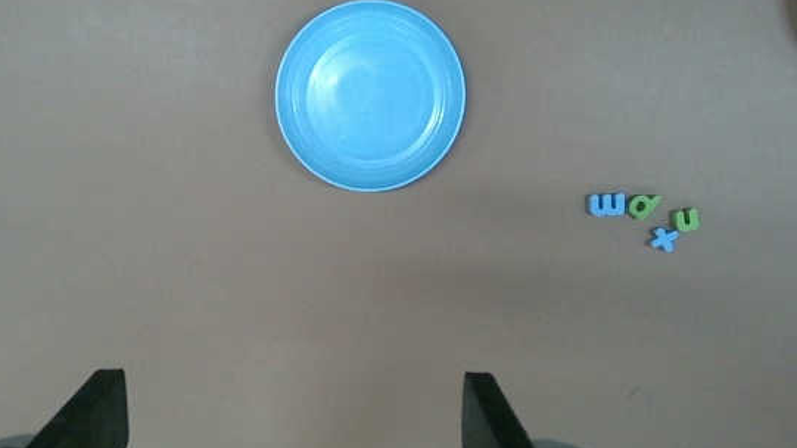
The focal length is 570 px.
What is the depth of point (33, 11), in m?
0.625
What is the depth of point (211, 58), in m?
0.626
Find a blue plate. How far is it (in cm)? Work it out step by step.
Position in the image: (370, 80)
Edges: (370, 0), (370, 190)
Size in the image = 190 − 0 = 190 px
Real size ≈ 20.0 cm
Depth = focal length × real size ÷ size in the image = 570 × 20.0 ÷ 190 = 60.0 cm
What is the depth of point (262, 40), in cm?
62.1
